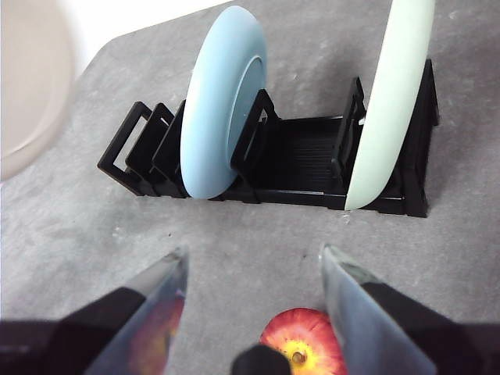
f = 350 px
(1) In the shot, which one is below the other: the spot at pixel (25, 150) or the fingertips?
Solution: In the shot, the fingertips are below the spot at pixel (25, 150).
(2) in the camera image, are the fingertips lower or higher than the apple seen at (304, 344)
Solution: In the camera image, the fingertips appear higher than the apple seen at (304, 344).
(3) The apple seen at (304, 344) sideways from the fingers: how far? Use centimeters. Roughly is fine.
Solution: Just about 3 centimeters to the right.
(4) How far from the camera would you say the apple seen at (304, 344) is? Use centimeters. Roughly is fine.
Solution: Roughly 25 centimeters.
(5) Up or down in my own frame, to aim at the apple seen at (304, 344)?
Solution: Nudge it down.
